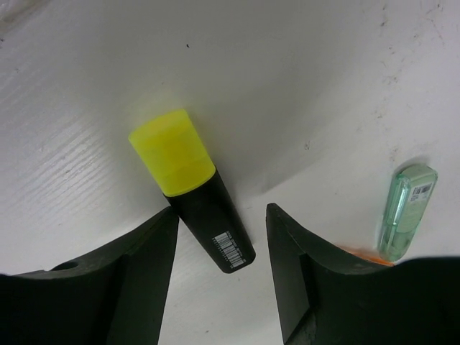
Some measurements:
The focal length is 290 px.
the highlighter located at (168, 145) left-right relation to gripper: left
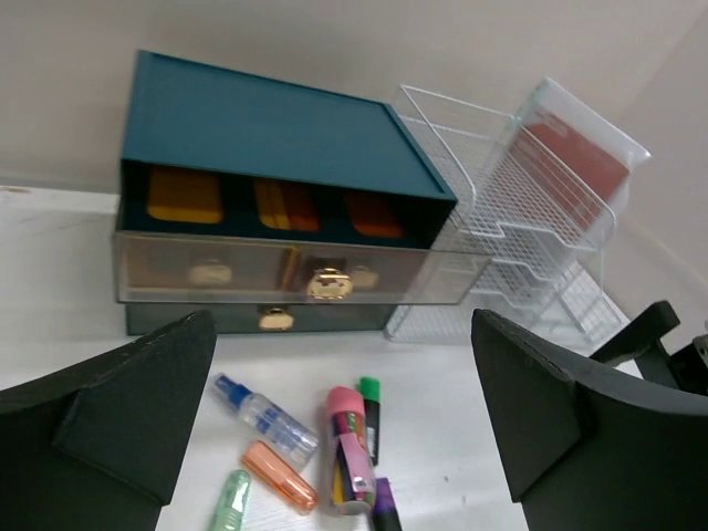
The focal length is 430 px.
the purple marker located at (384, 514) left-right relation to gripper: right
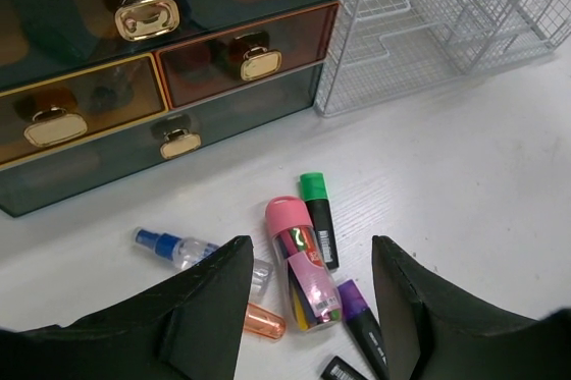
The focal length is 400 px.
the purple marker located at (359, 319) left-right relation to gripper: right
